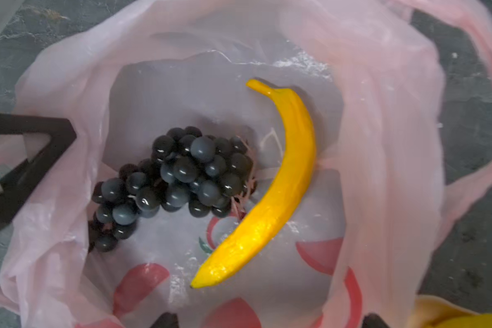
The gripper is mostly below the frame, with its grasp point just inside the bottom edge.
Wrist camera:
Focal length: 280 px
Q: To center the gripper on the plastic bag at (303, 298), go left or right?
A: For the plastic bag at (303, 298), it's right.
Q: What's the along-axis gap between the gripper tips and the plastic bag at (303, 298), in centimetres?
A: Estimated 10.4 centimetres.
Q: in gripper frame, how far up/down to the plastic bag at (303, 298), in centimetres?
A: Shift 11.4 centimetres down.
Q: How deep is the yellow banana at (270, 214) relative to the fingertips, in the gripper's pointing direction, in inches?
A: 4.9 inches ahead.
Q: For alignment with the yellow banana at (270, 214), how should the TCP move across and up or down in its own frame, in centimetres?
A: Shift 0.2 centimetres right and 4.7 centimetres down.
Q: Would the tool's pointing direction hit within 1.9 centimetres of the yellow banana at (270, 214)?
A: no
